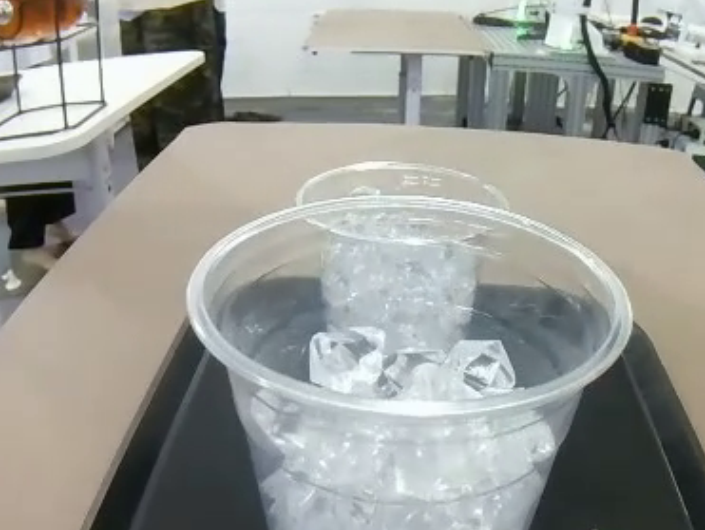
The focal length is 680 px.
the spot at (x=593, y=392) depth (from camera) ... 0.34 m
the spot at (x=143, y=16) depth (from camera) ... 1.97 m
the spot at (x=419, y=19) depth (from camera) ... 2.74 m
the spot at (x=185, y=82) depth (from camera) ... 2.08 m
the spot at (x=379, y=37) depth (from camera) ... 2.31 m
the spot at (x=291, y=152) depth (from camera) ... 0.69 m
